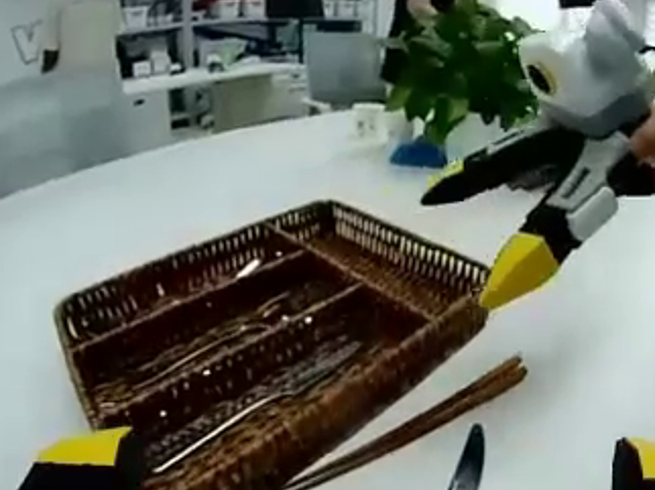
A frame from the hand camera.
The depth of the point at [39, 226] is 61.1 cm.
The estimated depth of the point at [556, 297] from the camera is 40.3 cm.
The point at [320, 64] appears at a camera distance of 196.6 cm.
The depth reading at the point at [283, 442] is 24.4 cm.
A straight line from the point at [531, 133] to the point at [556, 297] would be 21.2 cm long.
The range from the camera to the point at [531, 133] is 27.1 cm.
